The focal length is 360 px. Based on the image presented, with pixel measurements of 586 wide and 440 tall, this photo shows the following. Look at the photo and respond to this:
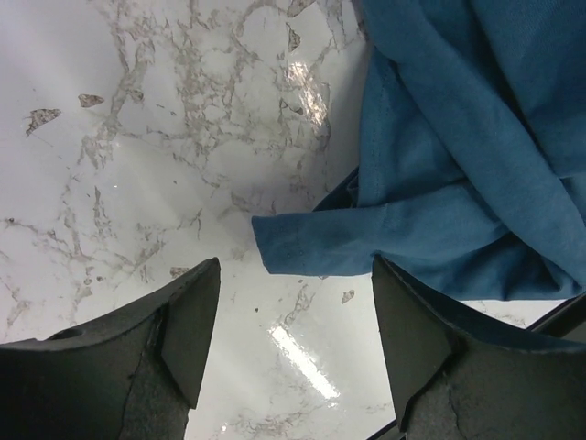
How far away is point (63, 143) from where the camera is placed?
0.15m

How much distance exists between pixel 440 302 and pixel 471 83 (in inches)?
3.89

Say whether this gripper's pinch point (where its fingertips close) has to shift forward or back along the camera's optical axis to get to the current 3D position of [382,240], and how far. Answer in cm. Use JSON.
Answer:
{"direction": "forward", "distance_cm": 2.5}

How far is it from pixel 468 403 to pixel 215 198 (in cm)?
14.3

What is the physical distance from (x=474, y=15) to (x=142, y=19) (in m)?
0.14

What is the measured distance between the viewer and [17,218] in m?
0.16

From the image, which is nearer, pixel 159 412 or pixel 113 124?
pixel 159 412

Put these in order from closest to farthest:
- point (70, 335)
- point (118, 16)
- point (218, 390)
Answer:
point (70, 335)
point (118, 16)
point (218, 390)

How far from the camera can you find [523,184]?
0.483 ft

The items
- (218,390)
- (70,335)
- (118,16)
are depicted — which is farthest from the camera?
(218,390)

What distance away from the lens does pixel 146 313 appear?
8.7 centimetres

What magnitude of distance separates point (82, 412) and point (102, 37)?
5.54 inches

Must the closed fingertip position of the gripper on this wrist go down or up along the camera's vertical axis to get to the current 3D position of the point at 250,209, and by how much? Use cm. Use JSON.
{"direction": "up", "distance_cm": 2.5}

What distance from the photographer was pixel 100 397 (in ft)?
0.20

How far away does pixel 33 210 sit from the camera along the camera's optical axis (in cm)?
15.7

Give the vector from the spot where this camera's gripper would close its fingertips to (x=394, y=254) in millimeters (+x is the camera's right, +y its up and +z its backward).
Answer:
(51, 1, -36)

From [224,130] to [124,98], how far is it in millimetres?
44

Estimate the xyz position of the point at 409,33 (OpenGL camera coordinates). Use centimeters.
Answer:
(4.7, 7.9, -15.0)

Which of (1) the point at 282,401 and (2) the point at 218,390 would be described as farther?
(1) the point at 282,401

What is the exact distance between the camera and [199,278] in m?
0.12

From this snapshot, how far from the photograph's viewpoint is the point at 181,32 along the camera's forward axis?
149mm

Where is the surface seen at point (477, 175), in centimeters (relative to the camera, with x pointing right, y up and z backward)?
(7.8, 2.0, -15.5)

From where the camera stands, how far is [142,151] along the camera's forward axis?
16.2 cm

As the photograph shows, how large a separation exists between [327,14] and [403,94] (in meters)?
0.05

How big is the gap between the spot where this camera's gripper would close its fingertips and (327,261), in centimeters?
3.4

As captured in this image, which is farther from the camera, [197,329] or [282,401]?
[282,401]

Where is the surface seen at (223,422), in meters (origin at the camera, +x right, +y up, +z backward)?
(-0.050, -0.134, -0.237)
